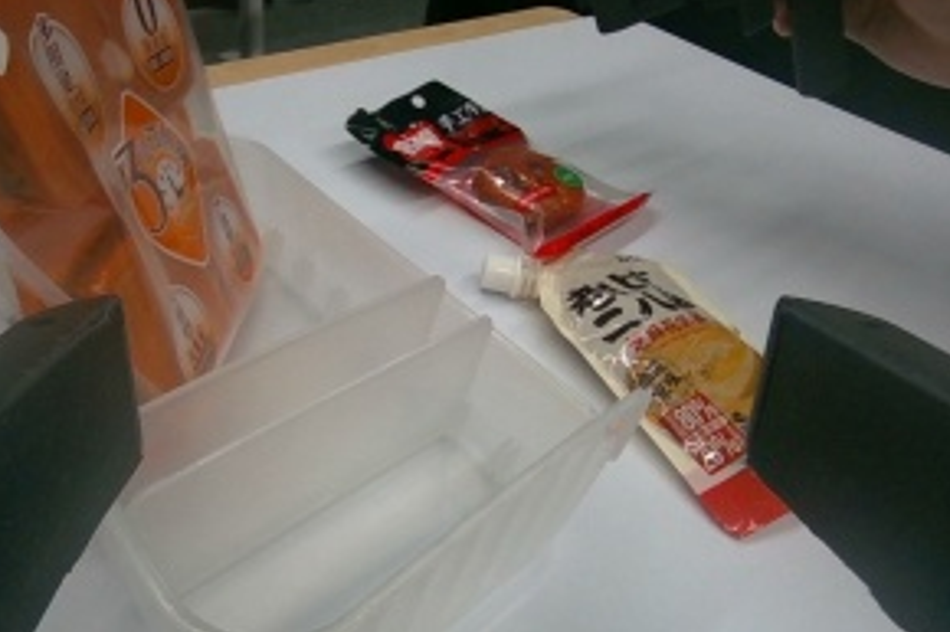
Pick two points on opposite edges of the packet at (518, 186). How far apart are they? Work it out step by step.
True size ≈ 14.8 cm
Edge pixels: (376, 109), (601, 231)
Size in the image = √((601 - 376)² + (231 - 109)²) = 256 px
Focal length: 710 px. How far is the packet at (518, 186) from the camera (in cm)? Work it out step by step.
Depth = focal length · true size / size in the image = 710 · 14.8 / 256 = 41.0 cm
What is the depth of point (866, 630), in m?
0.238
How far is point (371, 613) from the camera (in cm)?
13.4
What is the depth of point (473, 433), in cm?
26.7
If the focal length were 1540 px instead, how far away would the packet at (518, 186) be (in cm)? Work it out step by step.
Depth = focal length · true size / size in the image = 1540 · 14.8 / 256 = 89.0 cm
